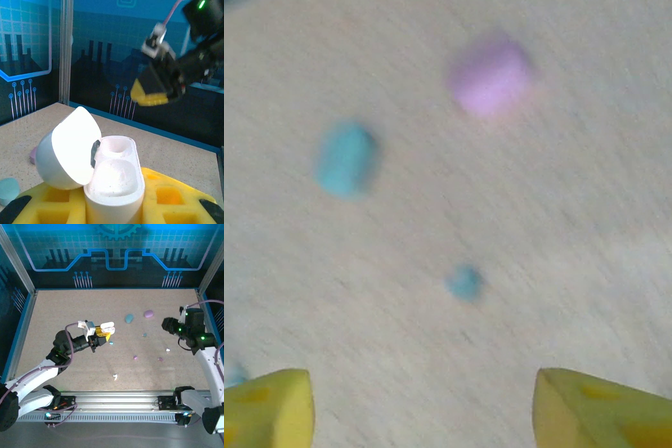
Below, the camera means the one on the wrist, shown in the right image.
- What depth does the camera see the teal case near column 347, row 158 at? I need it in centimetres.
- 38.8 cm or so.
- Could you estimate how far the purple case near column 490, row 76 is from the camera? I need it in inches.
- 14.0 in, roughly.
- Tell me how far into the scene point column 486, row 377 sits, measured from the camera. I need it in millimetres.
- 325 mm, roughly.
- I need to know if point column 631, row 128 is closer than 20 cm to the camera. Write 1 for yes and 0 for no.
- 0
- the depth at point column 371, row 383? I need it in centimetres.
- Point column 371, row 383 sits about 35.5 cm away.
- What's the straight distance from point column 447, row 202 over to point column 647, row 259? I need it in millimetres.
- About 139 mm, straight-line.
